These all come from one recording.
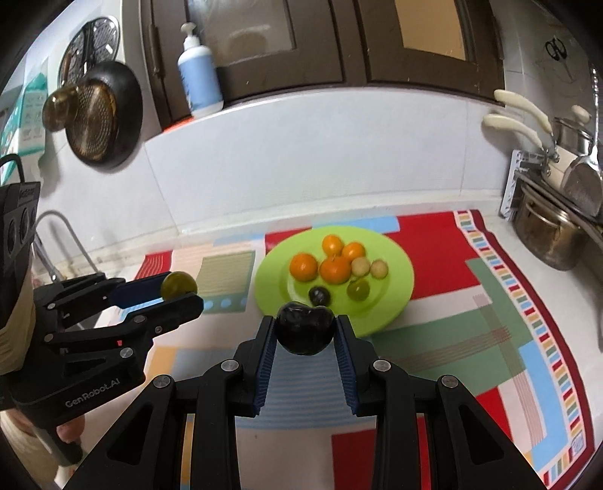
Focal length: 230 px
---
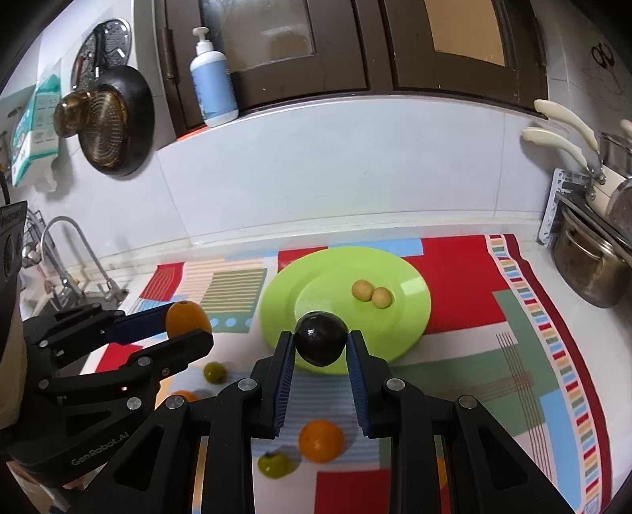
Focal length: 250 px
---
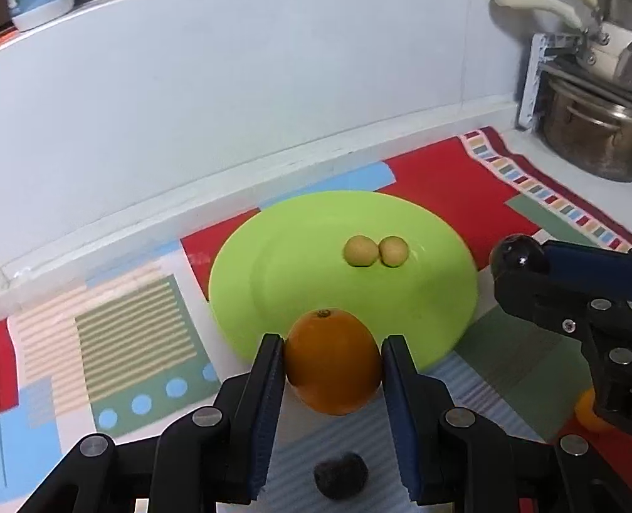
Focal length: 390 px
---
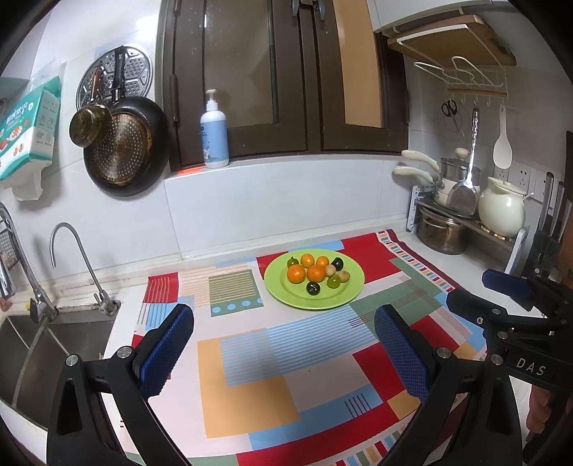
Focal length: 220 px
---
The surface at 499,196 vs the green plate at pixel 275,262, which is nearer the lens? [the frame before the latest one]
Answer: The green plate at pixel 275,262
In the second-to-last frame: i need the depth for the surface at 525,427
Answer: 21.4 cm
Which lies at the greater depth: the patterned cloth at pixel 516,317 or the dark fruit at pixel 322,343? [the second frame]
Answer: The patterned cloth
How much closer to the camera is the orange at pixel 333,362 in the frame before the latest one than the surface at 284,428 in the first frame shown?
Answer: 7.0 cm
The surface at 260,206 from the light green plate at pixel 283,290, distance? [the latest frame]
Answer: 20.8 cm
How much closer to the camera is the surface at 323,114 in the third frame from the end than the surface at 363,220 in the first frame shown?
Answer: 9.8 cm
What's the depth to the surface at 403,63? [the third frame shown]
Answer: 38.5 cm
